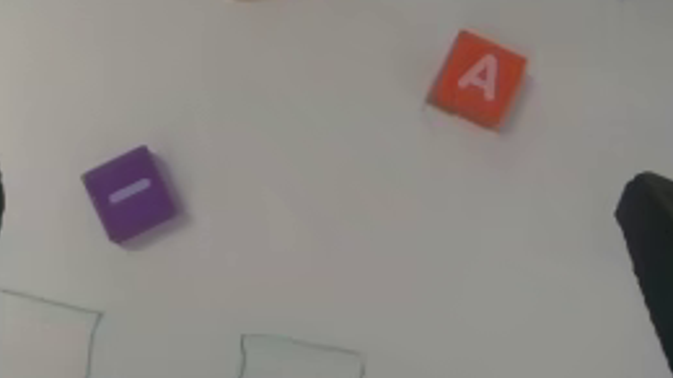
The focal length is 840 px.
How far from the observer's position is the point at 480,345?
13.72 inches

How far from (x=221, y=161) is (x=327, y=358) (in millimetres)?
93

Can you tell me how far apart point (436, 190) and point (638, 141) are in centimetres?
8.7

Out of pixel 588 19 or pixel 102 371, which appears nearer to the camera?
pixel 102 371

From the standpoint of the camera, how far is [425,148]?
360 millimetres

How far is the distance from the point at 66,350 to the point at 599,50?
257mm

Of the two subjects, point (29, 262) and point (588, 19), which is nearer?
point (29, 262)

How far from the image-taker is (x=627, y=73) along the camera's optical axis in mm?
373

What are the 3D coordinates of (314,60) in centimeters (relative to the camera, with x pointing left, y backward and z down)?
(1.0, -36.3, -5.4)

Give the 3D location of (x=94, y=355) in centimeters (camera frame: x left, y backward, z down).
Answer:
(10.0, -33.5, 6.9)

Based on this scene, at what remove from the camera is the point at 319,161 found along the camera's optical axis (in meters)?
0.356

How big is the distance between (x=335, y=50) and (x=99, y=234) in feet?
0.416

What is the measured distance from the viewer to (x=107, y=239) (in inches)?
13.51

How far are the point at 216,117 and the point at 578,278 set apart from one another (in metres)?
0.164

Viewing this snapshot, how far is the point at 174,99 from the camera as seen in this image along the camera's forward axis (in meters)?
0.356

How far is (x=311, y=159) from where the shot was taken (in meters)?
0.356

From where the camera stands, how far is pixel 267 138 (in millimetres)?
356

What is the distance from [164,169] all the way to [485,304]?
0.473ft

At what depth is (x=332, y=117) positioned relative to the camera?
1.180ft

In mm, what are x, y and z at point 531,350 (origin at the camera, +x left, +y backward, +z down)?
(-79, -350, 66)

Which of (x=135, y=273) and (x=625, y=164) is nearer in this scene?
(x=135, y=273)
